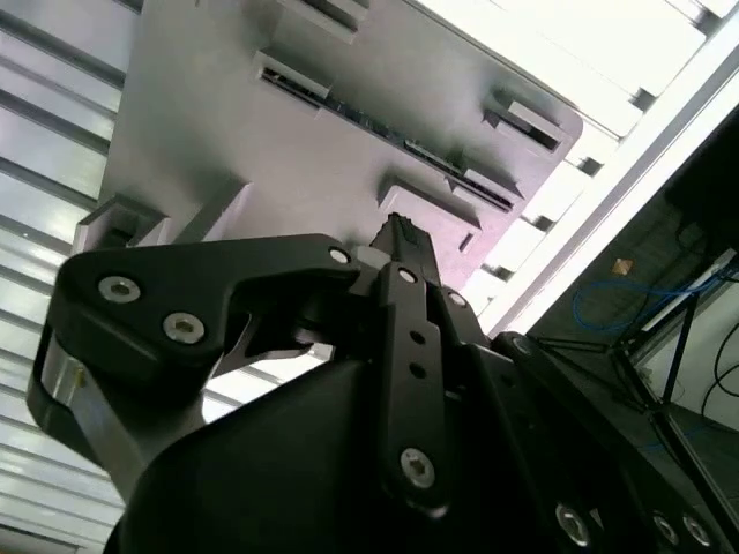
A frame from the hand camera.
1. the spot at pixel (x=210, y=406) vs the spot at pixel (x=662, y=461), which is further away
The spot at pixel (x=662, y=461), I'd say.
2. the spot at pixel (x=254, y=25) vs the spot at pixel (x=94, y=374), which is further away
The spot at pixel (x=254, y=25), I'd say.
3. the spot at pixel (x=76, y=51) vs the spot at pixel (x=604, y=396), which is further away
The spot at pixel (x=604, y=396), I'd say.
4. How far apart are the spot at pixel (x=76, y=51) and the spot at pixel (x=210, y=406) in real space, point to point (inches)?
Roughly 10.1 inches in a straight line.
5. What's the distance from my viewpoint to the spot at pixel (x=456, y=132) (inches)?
It's about 9.3 inches away.
